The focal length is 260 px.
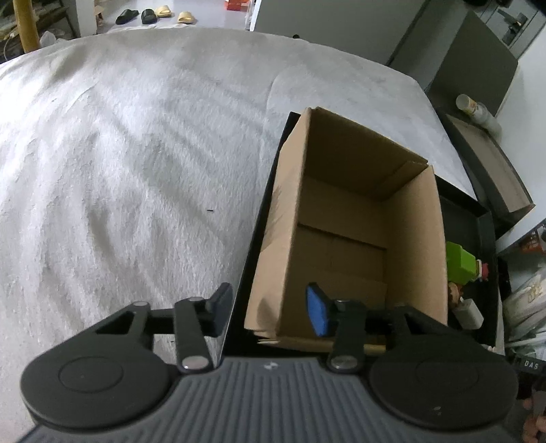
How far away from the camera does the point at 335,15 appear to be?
3.192 feet

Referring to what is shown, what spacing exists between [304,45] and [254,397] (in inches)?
22.38

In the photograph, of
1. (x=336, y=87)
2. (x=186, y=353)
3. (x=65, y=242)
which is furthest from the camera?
(x=336, y=87)

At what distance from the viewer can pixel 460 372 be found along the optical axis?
0.04 meters

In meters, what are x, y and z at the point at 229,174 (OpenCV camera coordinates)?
(-0.042, -0.058, 0.264)

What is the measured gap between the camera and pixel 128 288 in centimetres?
19.6

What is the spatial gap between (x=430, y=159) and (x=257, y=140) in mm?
299

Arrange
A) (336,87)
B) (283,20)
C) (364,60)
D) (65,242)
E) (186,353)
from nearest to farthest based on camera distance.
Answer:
(186,353) → (65,242) → (336,87) → (364,60) → (283,20)

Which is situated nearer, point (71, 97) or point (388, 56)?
point (71, 97)

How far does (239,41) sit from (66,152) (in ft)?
1.17

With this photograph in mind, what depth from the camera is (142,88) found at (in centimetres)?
28.3

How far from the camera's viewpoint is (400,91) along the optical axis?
1.430 feet

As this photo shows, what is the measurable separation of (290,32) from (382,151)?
4.489 feet

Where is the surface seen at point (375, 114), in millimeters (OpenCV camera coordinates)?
(179, -194, 372)

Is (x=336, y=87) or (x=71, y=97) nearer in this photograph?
(x=71, y=97)

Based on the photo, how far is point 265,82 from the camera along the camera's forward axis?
1.113ft

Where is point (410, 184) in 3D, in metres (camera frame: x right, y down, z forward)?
(0.146, -0.046, 0.232)

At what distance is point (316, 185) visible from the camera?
0.26m

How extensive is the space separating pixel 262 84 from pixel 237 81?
0.121 feet

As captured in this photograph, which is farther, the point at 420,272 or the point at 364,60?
the point at 364,60

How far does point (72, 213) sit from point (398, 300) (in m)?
0.34

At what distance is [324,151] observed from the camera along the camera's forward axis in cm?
22.5

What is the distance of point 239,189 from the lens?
26.0 centimetres
